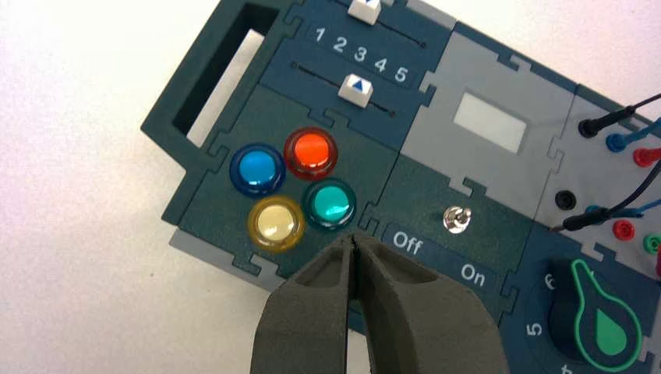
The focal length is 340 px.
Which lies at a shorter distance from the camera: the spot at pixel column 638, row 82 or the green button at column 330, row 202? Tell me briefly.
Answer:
Should be the green button at column 330, row 202.
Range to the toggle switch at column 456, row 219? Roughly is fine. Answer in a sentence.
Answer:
The toggle switch at column 456, row 219 sits about 0.20 m away.
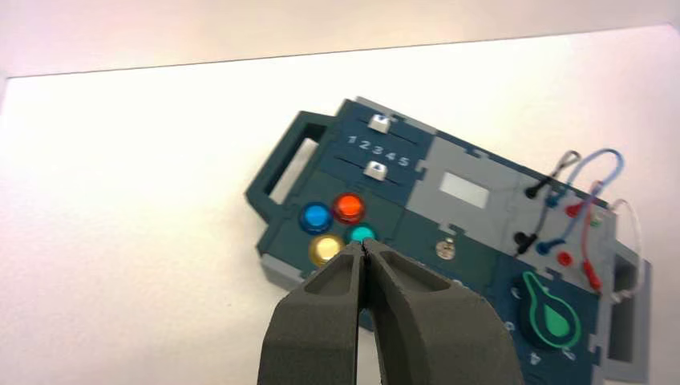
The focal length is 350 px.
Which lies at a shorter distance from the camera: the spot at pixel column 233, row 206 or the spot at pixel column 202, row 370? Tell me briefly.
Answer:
Should be the spot at pixel column 202, row 370.
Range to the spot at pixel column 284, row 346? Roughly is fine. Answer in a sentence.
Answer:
The spot at pixel column 284, row 346 sits about 0.07 m away.
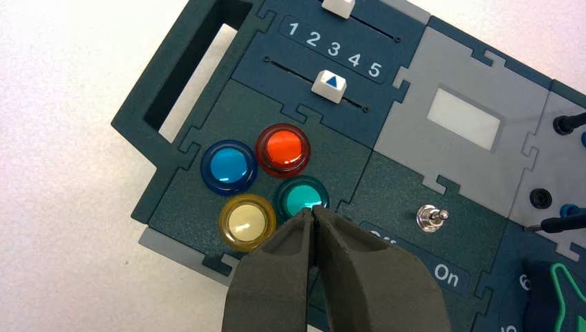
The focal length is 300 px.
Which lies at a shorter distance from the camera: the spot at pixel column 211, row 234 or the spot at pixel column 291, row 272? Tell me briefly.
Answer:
Should be the spot at pixel column 291, row 272.
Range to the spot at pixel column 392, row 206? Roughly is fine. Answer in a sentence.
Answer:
The spot at pixel column 392, row 206 sits about 0.18 m away.
